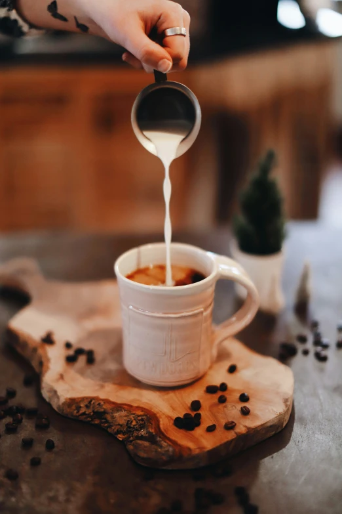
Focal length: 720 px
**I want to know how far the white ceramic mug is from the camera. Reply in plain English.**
544 mm or so.

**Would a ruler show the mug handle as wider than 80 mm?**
no

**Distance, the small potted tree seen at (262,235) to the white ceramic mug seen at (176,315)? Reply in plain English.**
That's roughly 187 mm.

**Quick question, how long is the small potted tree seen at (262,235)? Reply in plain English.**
About 151 mm, I think.

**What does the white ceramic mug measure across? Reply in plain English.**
94 mm or so.

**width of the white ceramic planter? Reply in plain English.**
Looks like 52 mm.

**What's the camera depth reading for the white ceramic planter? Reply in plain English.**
About 698 mm.

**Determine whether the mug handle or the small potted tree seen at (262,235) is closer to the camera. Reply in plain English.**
The mug handle is the nearer one.

